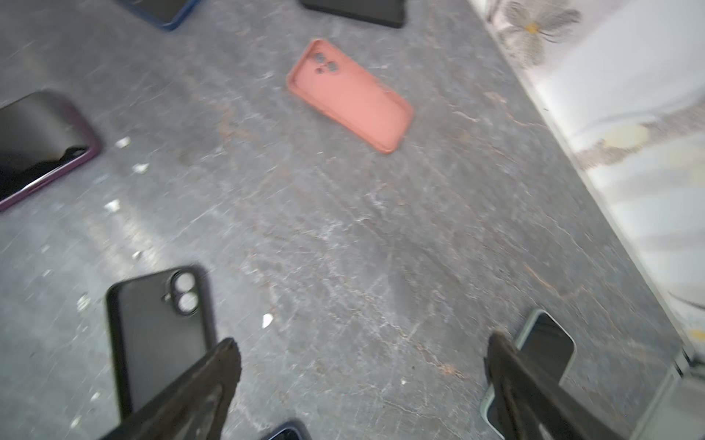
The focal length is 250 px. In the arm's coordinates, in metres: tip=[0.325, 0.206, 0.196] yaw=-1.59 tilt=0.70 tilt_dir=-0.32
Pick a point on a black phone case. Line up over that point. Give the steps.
Black phone case: pixel (162, 340)
Spot straight below the gripper: (317, 296)
Offset right in the picture ≈ -0.141 m
Offset up in the picture ≈ -0.032 m
Picture right, in the arm's axes = (cos(yaw), sin(yaw)) = (cos(-1.59), sin(-1.59)) = (-0.019, -1.000)
Picture up, in the arm's axes = (-sin(yaw), cos(yaw)) = (1.000, -0.019)
Move = offset right × picture right + offset up × picture up = -0.141 × (-0.019, -1.000) + (-0.032) × (1.000, -0.019) = (-0.029, 0.142) m
Target = tip + move = (0.325, 0.206) + (-0.029, 0.142) = (0.296, 0.348) m
Length of the move = √((-0.029)² + 0.142²) = 0.145 m
Lined up before the move (within 0.02 m)? 0.145 ≥ 0.02, so no
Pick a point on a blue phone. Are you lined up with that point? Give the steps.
Blue phone: pixel (167, 19)
Spot straight below the gripper: (317, 296)
Offset right in the picture ≈ -0.171 m
Offset up in the picture ≈ 0.278 m
Picture right, in the arm's axes = (cos(yaw), sin(yaw)) = (cos(-1.59), sin(-1.59)) = (-0.019, -1.000)
Picture up, in the arm's axes = (-sin(yaw), cos(yaw)) = (1.000, -0.019)
Move = offset right × picture right + offset up × picture up = -0.171 × (-0.019, -1.000) + 0.278 × (1.000, -0.019) = (0.281, 0.166) m
Target = tip + move = (0.325, 0.206) + (0.281, 0.166) = (0.606, 0.372) m
Length of the move = √(0.281² + 0.166²) = 0.326 m
Lined up (within 0.02 m)? 0.326 ≥ 0.02, so no
